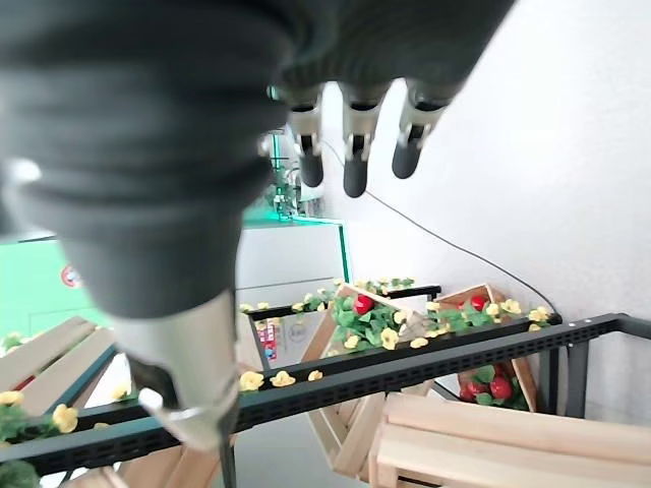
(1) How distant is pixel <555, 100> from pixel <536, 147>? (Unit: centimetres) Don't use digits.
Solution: Twelve centimetres
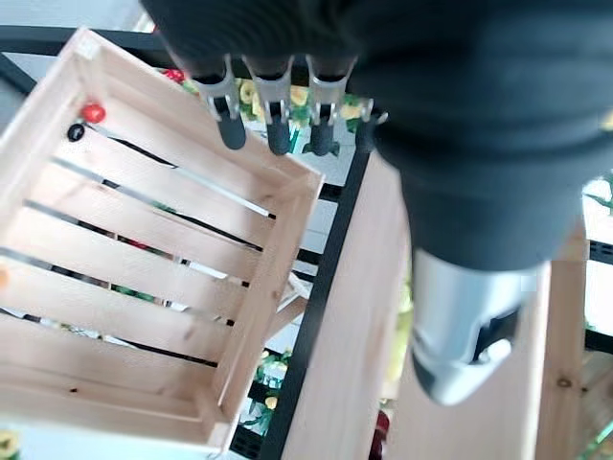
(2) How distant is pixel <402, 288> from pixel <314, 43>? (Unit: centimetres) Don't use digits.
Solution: Thirteen centimetres
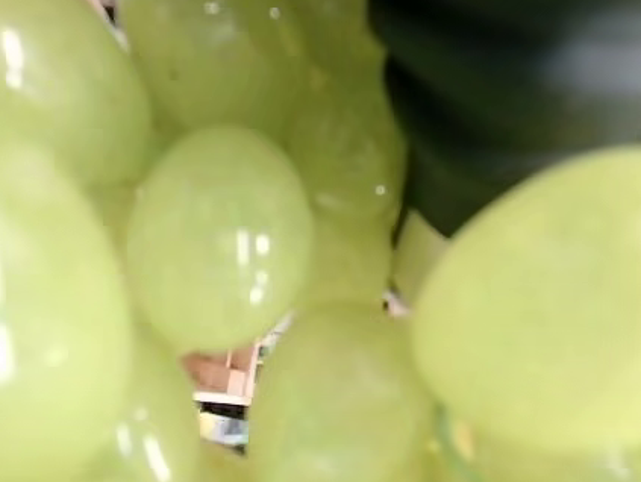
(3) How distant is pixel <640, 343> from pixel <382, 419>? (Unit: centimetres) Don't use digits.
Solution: Three centimetres
